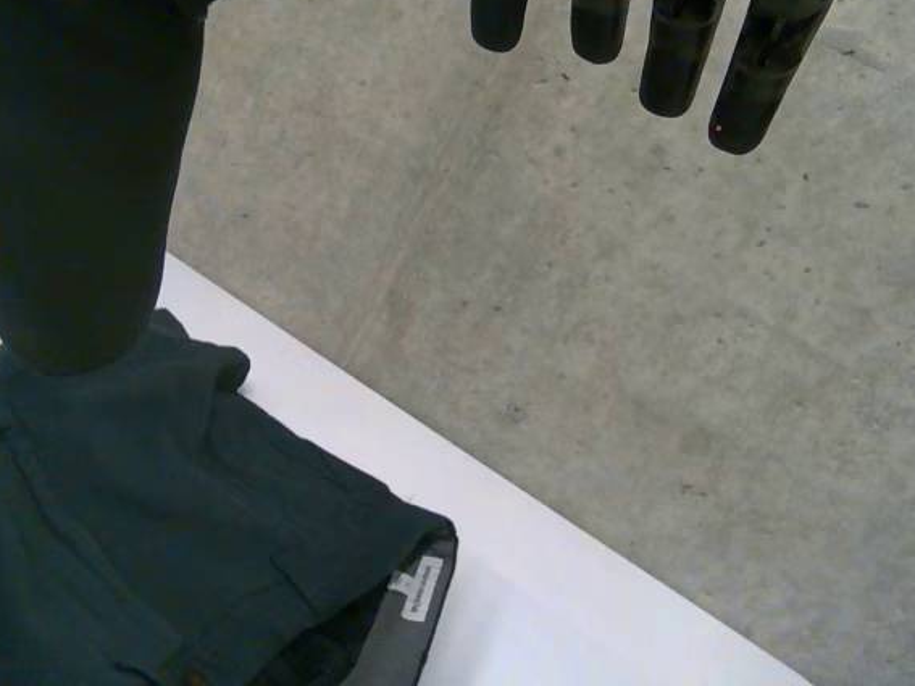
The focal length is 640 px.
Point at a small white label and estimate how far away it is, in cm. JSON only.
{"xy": [417, 588], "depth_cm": 45.7}
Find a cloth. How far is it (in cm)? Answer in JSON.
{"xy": [158, 536], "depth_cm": 40.0}
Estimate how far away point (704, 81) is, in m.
0.64
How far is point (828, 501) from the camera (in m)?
0.64
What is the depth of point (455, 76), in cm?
71.5
